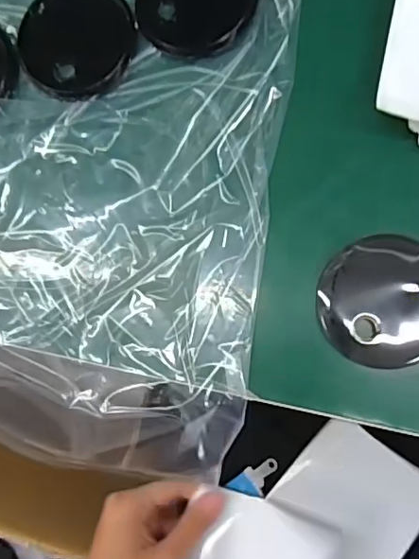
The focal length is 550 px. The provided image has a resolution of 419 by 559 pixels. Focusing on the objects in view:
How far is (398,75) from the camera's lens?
324 millimetres

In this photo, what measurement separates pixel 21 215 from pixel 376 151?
0.751ft

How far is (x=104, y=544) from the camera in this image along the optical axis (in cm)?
38.2

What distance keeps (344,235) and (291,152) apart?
6.0 centimetres

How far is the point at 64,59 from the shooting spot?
0.37 metres

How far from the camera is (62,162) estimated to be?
1.193 feet

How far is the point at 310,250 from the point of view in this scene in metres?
0.34

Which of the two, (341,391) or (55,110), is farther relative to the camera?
(55,110)

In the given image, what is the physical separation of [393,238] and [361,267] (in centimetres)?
2.4

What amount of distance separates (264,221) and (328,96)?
8.3cm

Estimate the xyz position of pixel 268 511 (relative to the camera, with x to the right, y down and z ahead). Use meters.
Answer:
(0.048, 0.188, 0.435)

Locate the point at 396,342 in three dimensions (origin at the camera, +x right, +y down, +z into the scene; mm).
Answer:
(110, 37, 318)

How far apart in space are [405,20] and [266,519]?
1.202ft

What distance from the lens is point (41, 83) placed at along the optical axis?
0.37 meters

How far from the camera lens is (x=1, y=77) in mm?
374

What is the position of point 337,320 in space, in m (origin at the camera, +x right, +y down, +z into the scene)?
(0.076, 0.025, 0.324)

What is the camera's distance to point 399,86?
1.054ft

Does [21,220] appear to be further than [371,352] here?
Yes

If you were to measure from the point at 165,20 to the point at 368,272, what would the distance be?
207mm

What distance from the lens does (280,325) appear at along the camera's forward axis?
0.34 m
